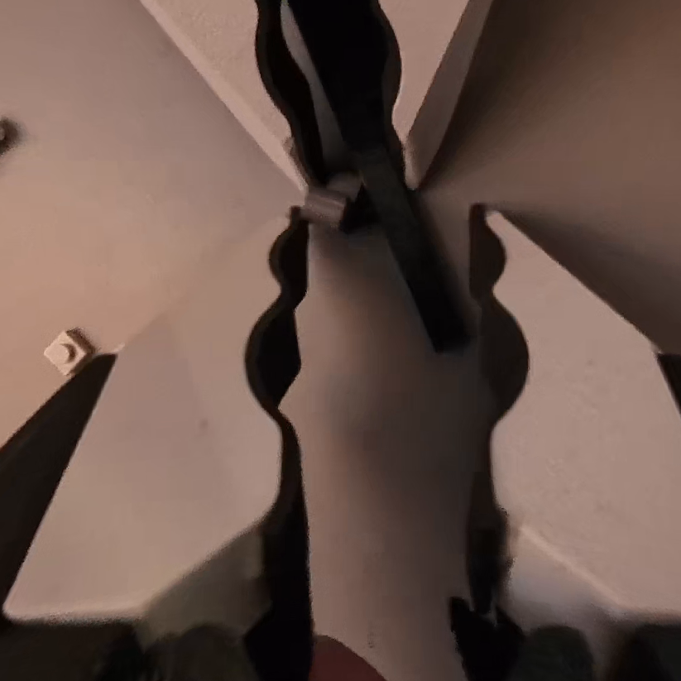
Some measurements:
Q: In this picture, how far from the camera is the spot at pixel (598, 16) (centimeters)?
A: 13.9 centimeters
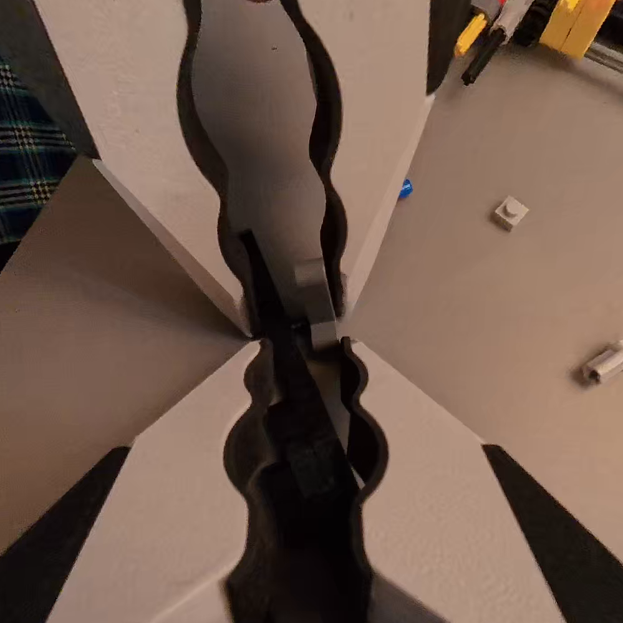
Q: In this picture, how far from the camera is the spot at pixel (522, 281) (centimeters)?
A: 16.4 centimeters
